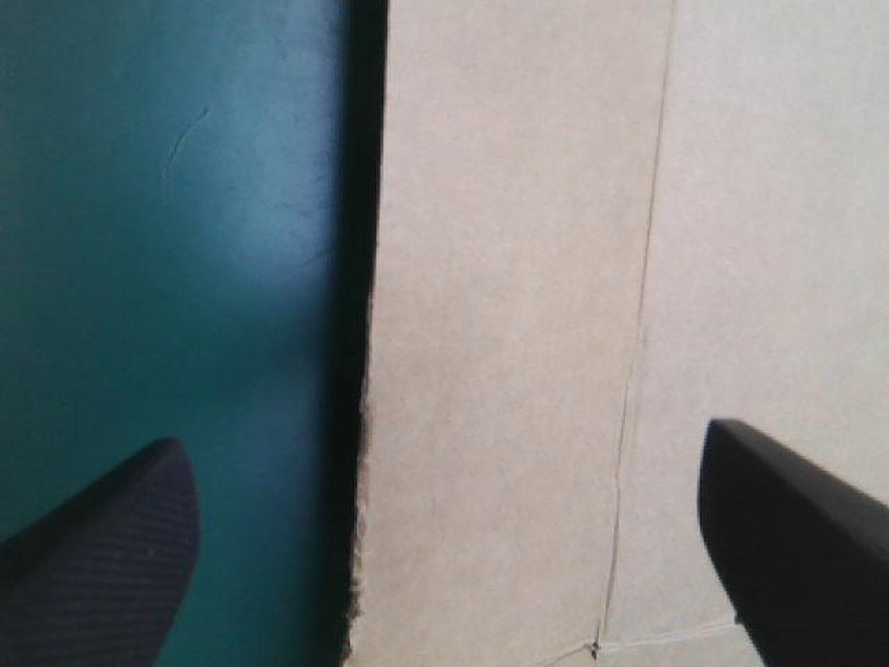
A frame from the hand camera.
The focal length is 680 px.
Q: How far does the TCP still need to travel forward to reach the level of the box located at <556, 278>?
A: 9.7 cm
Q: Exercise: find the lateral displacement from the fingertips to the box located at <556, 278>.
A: right 3.5 cm
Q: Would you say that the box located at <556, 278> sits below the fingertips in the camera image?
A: no
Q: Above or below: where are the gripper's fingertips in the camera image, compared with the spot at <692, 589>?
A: above
